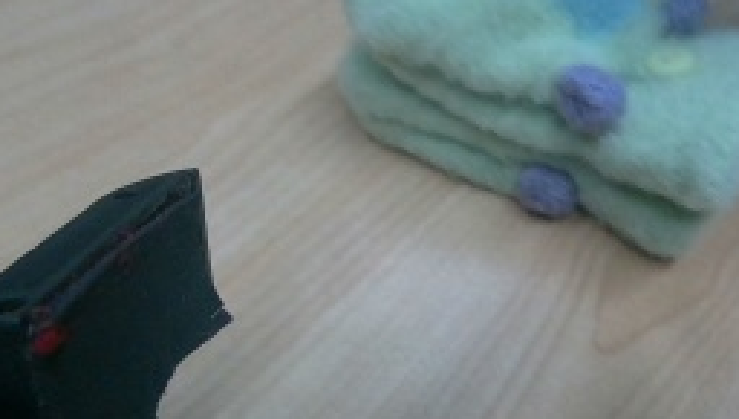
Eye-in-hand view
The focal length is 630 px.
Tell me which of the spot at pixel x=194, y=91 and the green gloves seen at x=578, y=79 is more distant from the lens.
the spot at pixel x=194, y=91
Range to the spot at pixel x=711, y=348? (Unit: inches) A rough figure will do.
approx. 5 inches
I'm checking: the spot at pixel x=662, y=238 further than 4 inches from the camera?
yep
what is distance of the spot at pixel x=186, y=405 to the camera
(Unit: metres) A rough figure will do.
approx. 0.14 metres
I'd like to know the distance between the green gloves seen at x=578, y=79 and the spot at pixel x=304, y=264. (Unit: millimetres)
approx. 79 millimetres
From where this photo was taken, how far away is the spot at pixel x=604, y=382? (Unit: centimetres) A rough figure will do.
approx. 13 centimetres
